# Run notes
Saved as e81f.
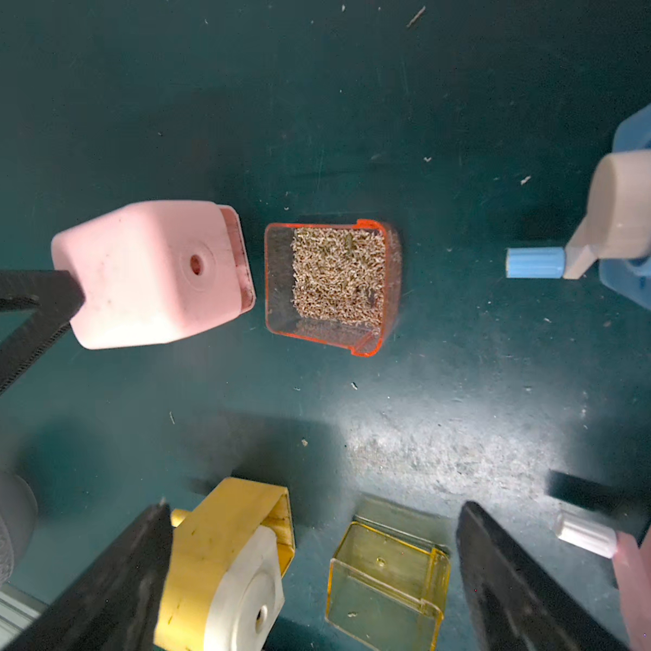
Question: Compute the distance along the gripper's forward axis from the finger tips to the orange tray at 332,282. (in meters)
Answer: 0.113

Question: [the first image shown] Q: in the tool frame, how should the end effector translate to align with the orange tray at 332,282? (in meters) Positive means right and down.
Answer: [0.016, -0.022]

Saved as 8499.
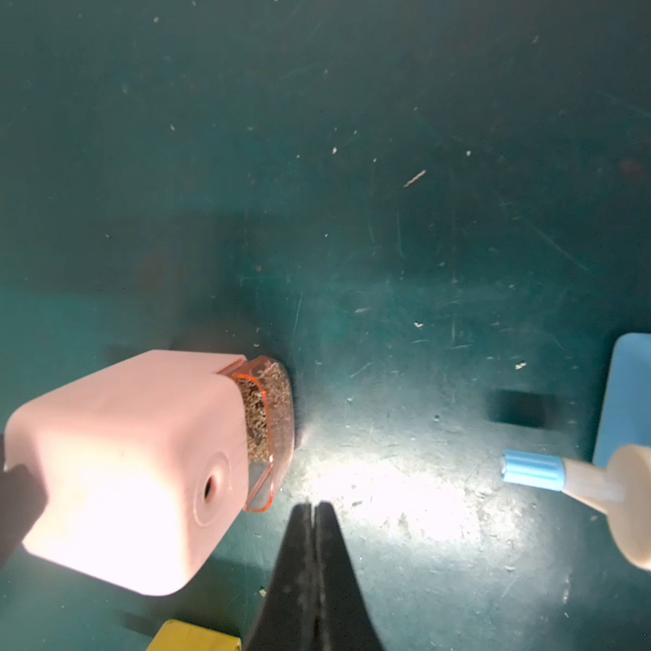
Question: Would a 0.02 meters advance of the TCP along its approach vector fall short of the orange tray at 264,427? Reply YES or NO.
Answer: YES

